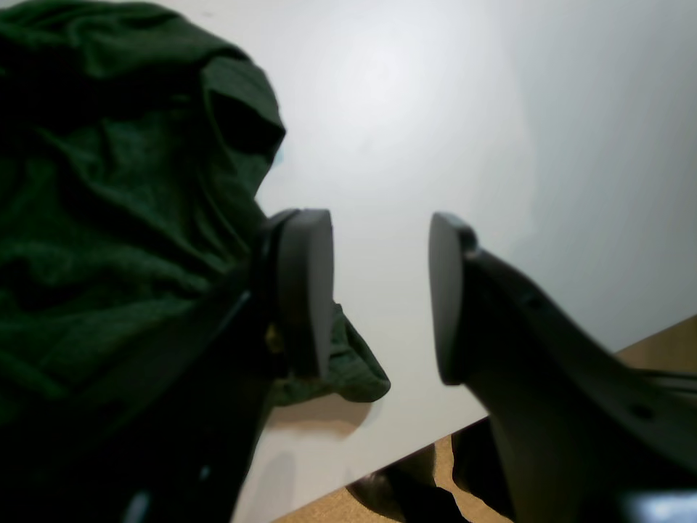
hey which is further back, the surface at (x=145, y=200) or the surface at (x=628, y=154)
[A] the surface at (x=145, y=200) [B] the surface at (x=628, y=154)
[B] the surface at (x=628, y=154)
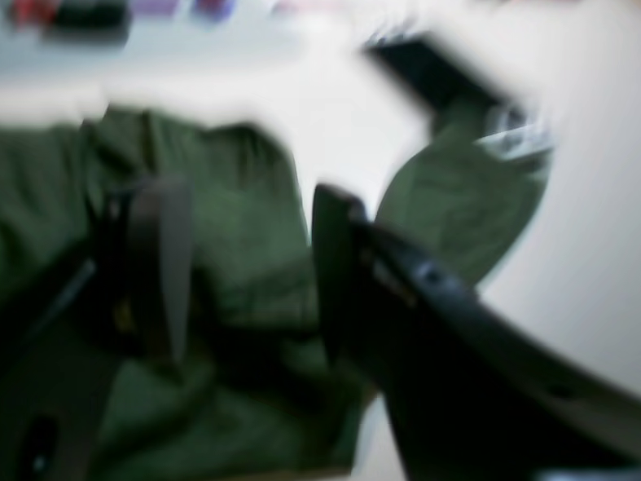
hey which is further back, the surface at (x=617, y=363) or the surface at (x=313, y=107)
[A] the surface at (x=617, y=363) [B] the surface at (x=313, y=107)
[B] the surface at (x=313, y=107)
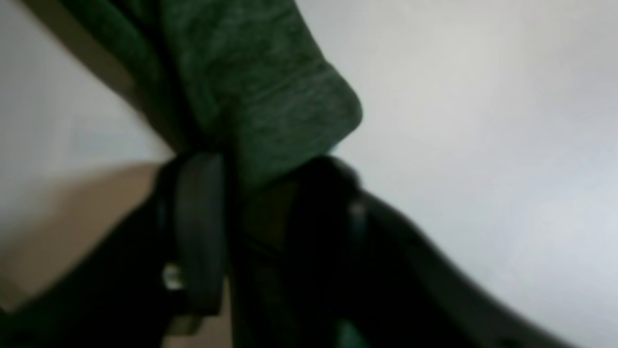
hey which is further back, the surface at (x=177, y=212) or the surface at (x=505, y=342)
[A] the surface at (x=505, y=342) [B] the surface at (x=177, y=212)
[B] the surface at (x=177, y=212)
